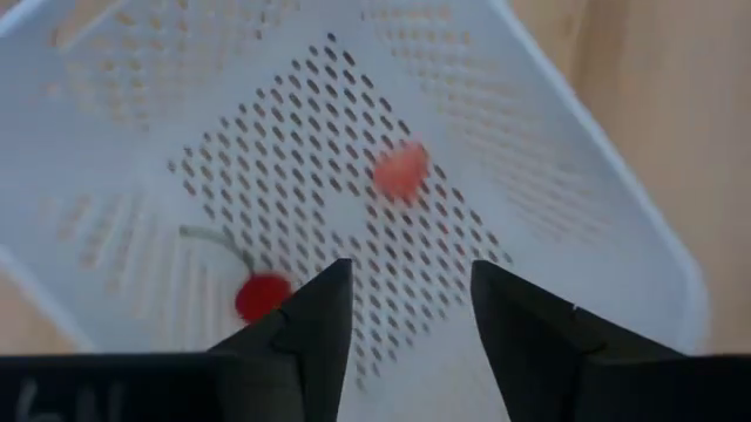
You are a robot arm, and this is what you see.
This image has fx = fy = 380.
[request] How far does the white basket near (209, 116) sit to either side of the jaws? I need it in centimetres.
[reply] 8.9 cm to the left.
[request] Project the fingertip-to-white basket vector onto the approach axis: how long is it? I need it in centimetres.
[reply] Approx. 8.4 cm.
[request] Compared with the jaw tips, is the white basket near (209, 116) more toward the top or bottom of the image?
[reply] Top.
